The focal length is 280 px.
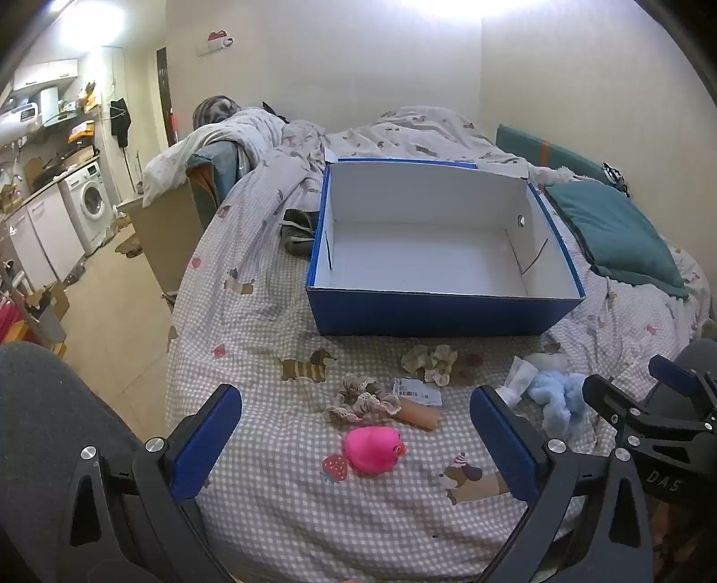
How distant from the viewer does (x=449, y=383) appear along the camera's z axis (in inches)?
11.63

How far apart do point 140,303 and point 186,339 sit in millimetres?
1280

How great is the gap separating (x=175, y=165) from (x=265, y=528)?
2.890ft

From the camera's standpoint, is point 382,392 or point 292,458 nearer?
point 292,458

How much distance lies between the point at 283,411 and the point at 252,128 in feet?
3.148

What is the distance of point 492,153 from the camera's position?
1.060m

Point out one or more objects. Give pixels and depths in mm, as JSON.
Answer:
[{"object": "round pink rubber duck", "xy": [374, 450], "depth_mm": 199}, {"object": "open blue cardboard box", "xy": [430, 314], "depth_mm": 296}]

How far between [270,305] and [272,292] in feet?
0.095

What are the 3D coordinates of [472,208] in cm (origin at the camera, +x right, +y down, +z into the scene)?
(20.2, -16.8, 42.9)

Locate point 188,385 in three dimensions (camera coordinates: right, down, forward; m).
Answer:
(-0.200, 0.097, 0.278)

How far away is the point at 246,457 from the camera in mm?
213

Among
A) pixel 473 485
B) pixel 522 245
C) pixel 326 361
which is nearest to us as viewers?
pixel 473 485

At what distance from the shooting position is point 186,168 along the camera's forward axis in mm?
455

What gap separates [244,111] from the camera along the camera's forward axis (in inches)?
35.37

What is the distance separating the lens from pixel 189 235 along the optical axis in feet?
2.483

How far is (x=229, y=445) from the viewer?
22.0 cm

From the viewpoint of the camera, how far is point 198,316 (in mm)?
359

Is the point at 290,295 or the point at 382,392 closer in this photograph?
the point at 382,392
